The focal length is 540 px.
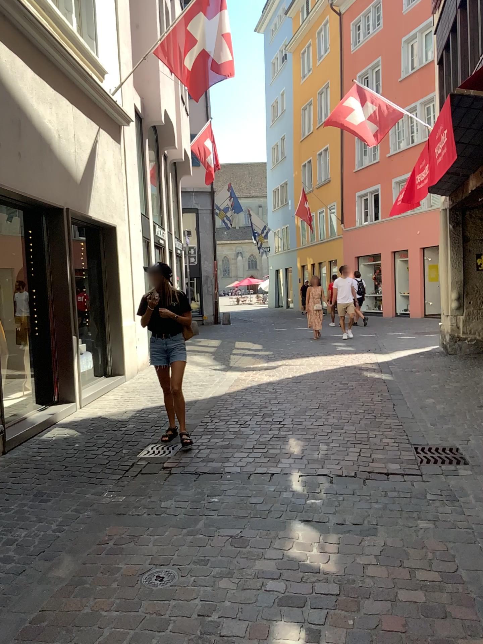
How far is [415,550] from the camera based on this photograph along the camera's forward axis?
275cm

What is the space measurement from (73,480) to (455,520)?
2.62m

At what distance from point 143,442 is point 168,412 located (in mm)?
347

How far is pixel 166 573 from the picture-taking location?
263cm

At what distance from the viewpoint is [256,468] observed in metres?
4.08

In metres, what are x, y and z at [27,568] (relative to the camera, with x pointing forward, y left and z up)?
(2.78, 1.11, -1.28)

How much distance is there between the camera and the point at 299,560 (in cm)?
268

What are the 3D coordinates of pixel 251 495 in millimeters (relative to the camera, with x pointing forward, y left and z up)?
(3559, -60, -1162)

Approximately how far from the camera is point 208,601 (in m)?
2.37

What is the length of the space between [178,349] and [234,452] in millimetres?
1078

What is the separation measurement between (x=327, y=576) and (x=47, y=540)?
5.25 ft

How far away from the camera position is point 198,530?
3.08 metres

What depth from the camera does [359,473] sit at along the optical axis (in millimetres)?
3908

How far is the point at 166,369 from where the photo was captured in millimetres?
4871

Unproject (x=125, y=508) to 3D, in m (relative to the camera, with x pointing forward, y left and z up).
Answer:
(3.46, 0.75, -1.21)

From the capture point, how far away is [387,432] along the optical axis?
192 inches

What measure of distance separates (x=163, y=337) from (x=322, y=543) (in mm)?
2529
